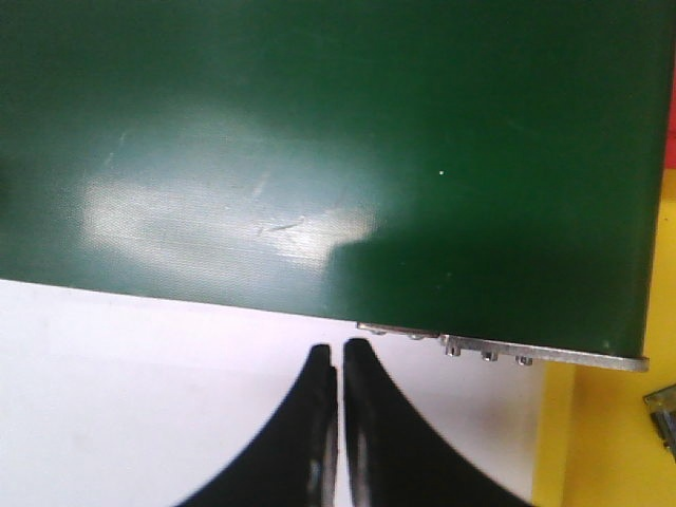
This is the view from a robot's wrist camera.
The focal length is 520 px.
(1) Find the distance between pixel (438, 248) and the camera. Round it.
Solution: about 0.20 m
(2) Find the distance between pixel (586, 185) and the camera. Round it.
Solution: about 0.20 m
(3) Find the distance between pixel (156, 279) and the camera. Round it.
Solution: about 0.21 m
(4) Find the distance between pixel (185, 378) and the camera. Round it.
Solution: about 0.28 m
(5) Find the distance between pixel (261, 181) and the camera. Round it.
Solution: about 0.21 m
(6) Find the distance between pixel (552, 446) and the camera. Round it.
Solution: about 0.24 m
